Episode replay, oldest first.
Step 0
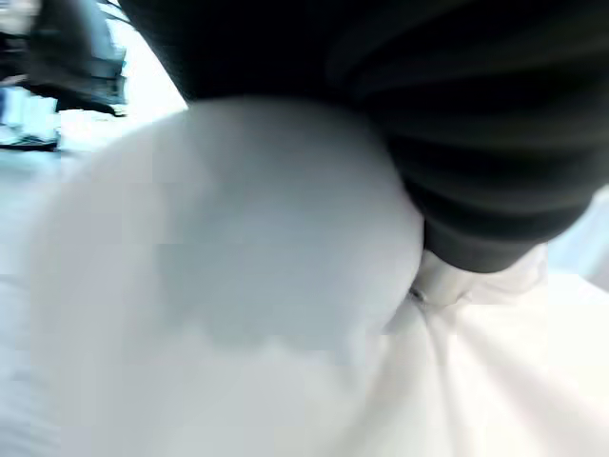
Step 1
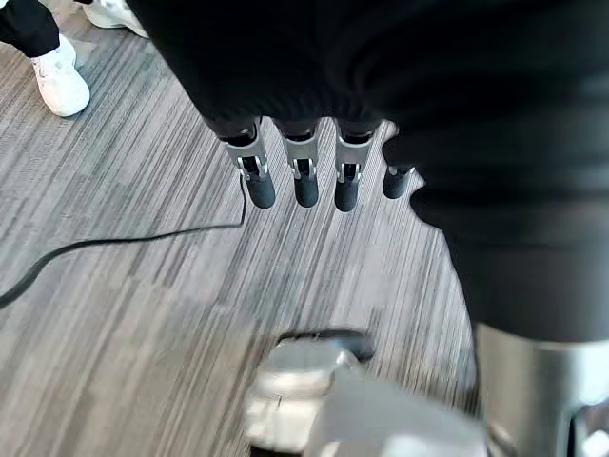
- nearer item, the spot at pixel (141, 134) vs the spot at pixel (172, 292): The spot at pixel (172, 292).
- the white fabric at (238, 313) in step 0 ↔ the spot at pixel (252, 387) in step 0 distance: 4 cm.
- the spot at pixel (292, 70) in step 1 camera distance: 7 cm.
